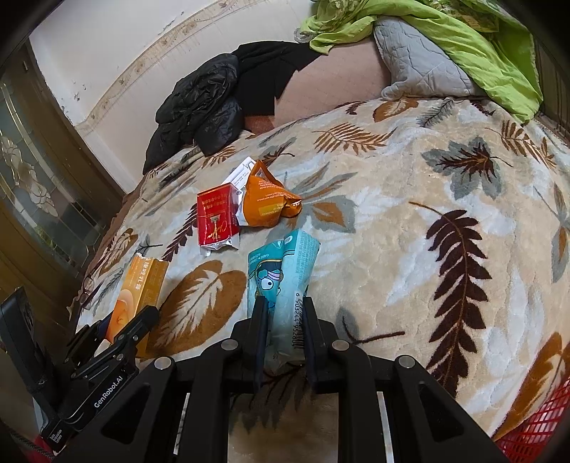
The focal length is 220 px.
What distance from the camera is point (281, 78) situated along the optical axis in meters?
0.503

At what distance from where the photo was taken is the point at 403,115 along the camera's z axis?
0.326 meters

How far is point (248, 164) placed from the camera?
0.977 ft

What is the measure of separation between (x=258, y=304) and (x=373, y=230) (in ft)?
0.468

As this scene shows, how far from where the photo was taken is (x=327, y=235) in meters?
0.219

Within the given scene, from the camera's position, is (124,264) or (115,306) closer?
(115,306)

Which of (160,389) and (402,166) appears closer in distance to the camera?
(160,389)

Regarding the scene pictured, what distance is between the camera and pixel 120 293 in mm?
179

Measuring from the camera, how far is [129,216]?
22.92 inches

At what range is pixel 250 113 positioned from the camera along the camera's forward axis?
57.0 cm

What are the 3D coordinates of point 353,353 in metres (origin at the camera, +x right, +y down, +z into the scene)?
(0.026, 0.038, 0.069)

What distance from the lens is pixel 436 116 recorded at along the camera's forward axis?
0.291 metres

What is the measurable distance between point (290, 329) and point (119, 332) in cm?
14.7

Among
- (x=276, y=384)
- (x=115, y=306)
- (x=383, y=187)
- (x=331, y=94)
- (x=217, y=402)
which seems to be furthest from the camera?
(x=331, y=94)

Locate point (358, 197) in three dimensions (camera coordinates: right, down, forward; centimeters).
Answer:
(9.0, -5.7, 23.9)

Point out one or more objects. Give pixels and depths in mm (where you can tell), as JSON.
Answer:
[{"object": "glass-panelled door", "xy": [39, 199]}, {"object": "teal tissue packet", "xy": [285, 274], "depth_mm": 125}]

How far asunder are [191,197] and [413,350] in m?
0.446

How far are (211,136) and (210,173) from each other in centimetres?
17.5
